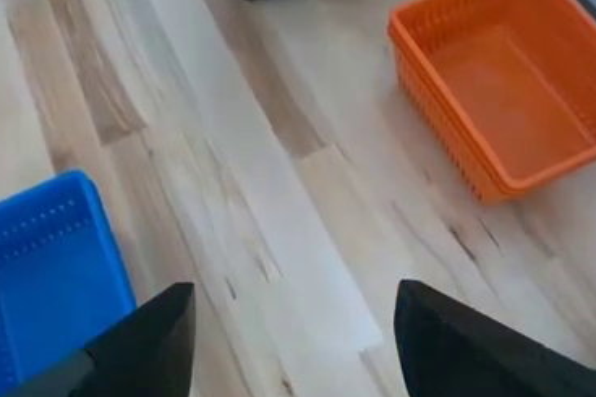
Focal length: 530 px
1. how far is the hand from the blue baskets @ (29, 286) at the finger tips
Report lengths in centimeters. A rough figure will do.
around 32 centimeters
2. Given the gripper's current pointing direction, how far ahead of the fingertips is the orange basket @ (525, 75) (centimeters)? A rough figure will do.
around 32 centimeters
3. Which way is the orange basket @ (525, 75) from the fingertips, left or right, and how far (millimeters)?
206 millimeters to the right
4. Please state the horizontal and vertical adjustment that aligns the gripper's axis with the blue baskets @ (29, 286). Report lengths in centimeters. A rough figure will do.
17 centimeters to the left, 13 centimeters down
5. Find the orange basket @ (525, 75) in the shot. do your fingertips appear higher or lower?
lower
